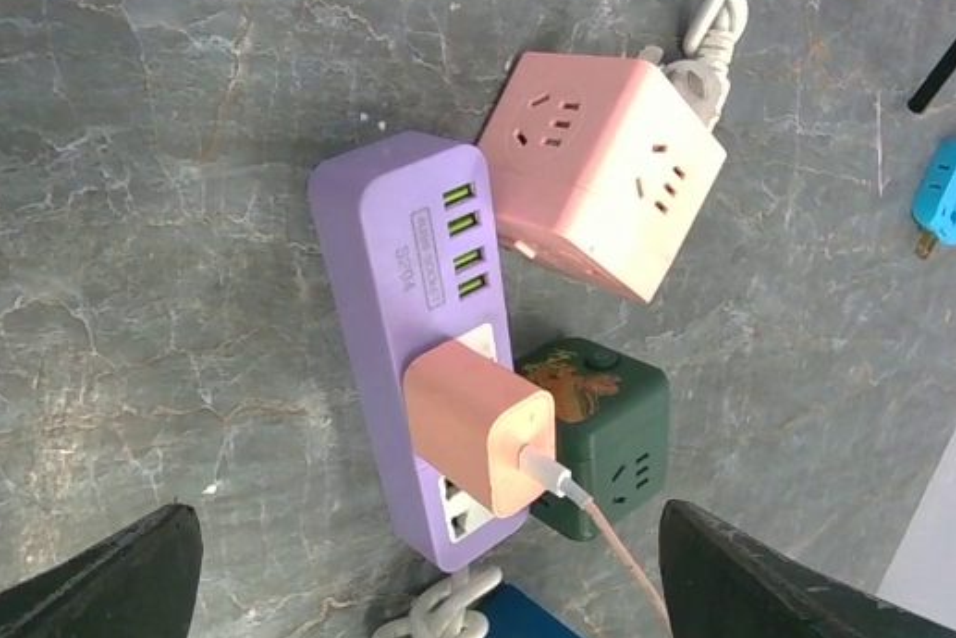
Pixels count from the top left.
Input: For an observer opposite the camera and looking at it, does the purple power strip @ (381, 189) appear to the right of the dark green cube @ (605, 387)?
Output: yes
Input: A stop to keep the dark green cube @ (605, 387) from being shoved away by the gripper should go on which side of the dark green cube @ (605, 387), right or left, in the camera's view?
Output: right
